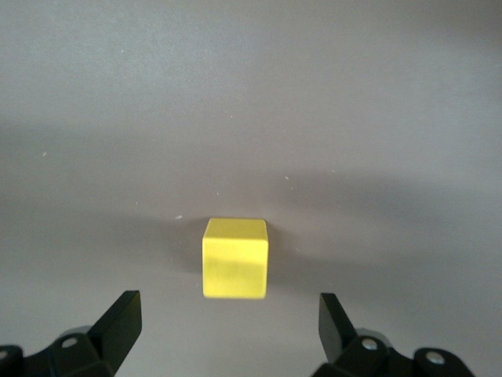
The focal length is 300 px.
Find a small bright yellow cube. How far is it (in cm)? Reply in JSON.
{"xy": [234, 243], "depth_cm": 22.5}
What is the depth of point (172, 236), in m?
0.275
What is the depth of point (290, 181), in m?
0.259
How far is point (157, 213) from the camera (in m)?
0.271
